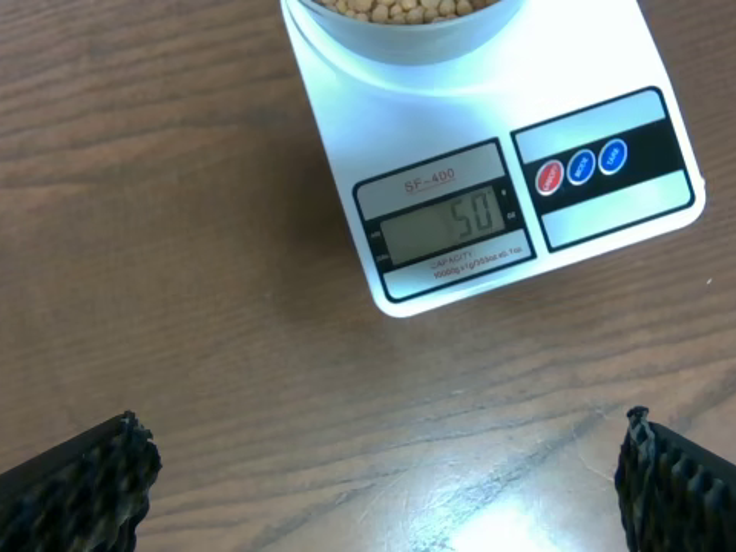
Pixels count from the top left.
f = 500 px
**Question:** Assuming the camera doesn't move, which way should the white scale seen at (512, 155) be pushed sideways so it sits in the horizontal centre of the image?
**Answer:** left

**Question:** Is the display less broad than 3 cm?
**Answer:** yes

